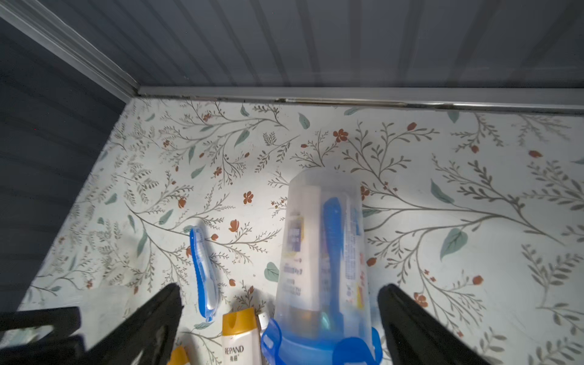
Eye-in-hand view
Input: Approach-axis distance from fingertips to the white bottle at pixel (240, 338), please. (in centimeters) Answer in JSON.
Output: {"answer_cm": 5}
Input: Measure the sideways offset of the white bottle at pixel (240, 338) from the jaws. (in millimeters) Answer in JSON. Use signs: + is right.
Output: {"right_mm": -44}
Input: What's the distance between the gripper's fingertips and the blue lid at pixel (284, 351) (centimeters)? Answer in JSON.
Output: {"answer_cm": 8}
